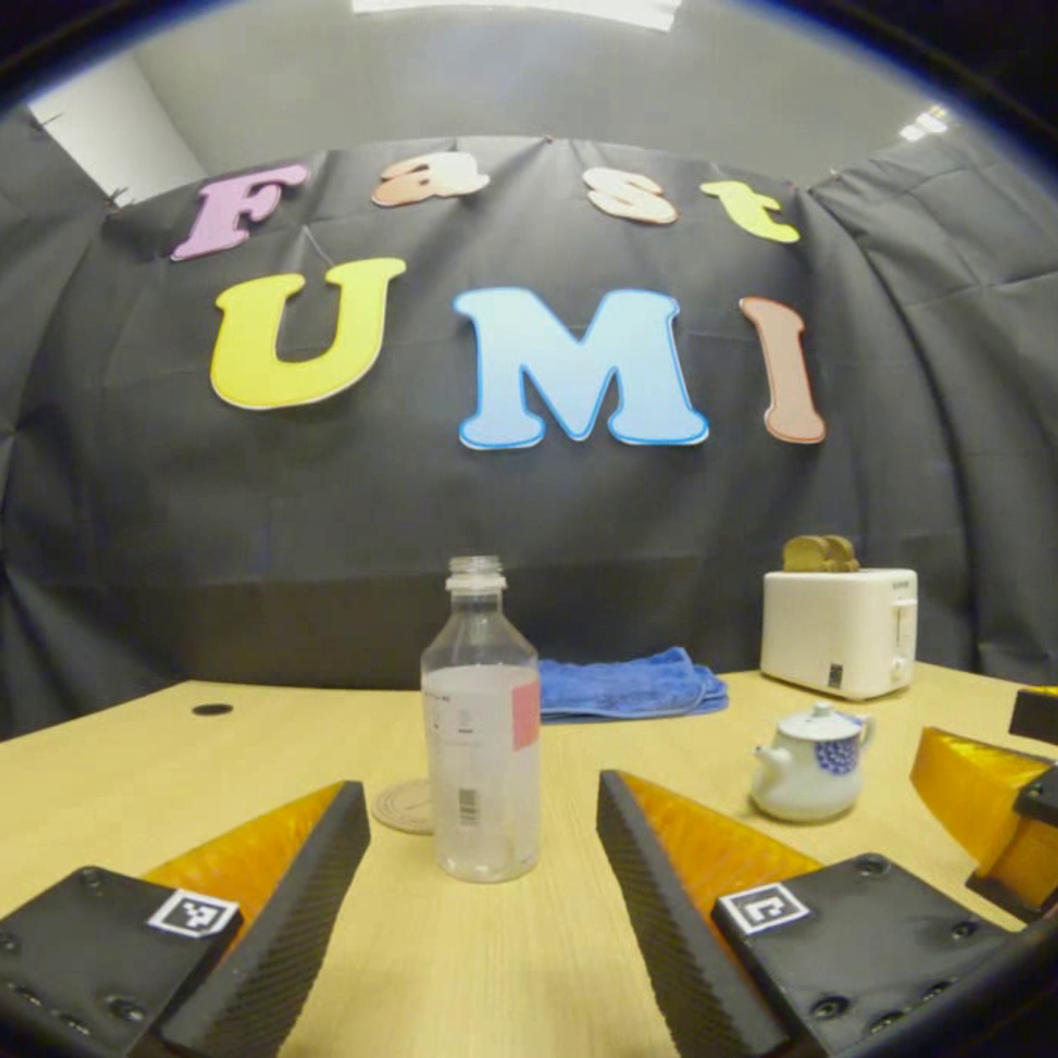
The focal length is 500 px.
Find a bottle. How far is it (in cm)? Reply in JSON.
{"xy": [479, 663], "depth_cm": 21.5}
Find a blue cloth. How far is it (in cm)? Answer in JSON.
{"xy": [652, 686], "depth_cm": 51.2}
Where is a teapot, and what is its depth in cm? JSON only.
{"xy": [805, 788], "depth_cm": 21.7}
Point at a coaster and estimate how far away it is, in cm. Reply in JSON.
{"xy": [403, 814], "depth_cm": 30.1}
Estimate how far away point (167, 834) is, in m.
0.241
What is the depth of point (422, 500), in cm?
63.2
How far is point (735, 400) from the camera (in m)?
0.620
